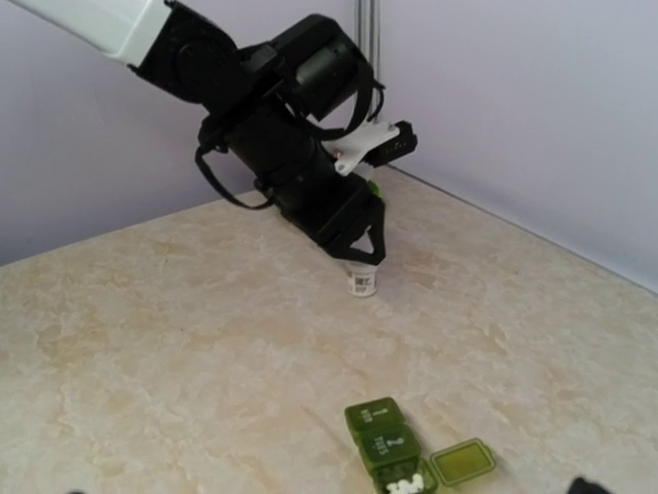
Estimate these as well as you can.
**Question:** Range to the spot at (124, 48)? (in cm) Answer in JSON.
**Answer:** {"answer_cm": 32.8}

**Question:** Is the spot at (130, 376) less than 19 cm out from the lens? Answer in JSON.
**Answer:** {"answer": false}

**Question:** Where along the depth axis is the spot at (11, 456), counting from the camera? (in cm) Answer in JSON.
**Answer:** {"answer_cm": 36.3}

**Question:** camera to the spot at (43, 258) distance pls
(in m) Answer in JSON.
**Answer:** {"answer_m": 0.629}

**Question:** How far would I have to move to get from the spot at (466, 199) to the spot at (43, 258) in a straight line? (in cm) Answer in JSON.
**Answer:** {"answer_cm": 61.6}

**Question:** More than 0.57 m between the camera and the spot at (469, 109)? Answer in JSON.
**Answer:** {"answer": true}

